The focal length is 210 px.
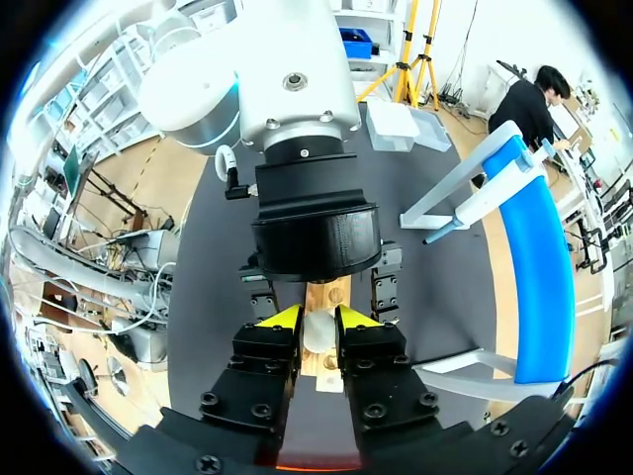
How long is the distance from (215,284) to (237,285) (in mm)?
51

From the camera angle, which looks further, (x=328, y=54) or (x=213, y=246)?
(x=213, y=246)

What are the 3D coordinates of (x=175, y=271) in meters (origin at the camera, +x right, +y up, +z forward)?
(-0.318, -0.090, 0.373)

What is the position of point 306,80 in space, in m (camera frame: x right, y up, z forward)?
(-0.009, 0.096, 0.108)

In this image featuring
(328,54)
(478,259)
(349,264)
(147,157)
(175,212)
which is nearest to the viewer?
(349,264)

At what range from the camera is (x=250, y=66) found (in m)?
0.111

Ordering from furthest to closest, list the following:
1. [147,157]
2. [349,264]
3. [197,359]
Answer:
1. [147,157]
2. [197,359]
3. [349,264]

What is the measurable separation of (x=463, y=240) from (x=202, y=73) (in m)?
0.494

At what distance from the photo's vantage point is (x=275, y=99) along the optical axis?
0.111 m

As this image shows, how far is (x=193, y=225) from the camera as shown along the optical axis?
415 mm

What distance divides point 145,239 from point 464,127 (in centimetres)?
284.3

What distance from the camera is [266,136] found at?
131 millimetres

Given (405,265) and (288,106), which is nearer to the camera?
(288,106)

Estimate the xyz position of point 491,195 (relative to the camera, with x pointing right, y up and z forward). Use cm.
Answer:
(17.5, 3.6, 15.9)

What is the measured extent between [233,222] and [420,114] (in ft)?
1.885

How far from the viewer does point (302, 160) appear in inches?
4.98

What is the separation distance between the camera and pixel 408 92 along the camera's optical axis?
1503 mm

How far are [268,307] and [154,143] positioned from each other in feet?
9.142

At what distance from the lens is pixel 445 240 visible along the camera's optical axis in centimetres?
36.8

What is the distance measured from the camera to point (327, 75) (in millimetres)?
111

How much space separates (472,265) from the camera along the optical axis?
342mm

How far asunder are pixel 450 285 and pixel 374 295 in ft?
0.851

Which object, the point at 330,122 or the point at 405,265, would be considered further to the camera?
the point at 405,265
